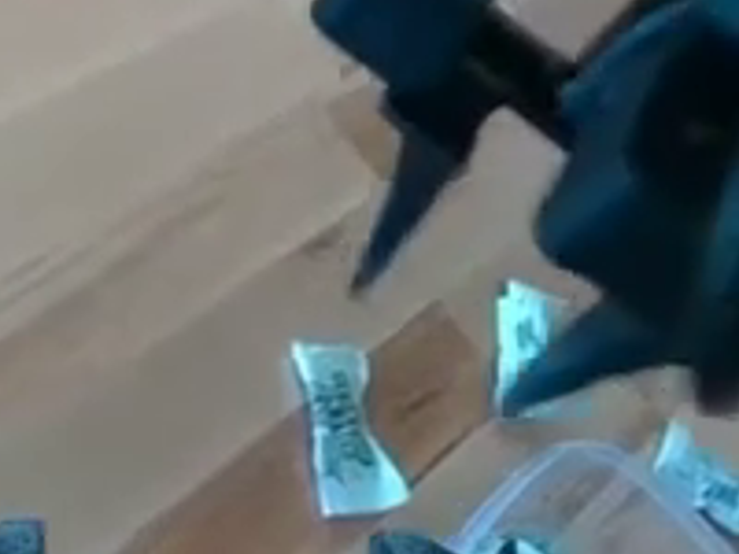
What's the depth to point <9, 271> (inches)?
The camera is 14.3 in from point <9, 271>.
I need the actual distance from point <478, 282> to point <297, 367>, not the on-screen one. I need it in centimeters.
9.3 cm or so.
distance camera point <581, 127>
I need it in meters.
Maybe 0.319 m.
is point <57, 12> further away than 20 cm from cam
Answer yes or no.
Yes
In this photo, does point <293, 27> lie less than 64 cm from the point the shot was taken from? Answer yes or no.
Yes
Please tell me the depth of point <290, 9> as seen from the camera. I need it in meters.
About 0.481 m from the camera.
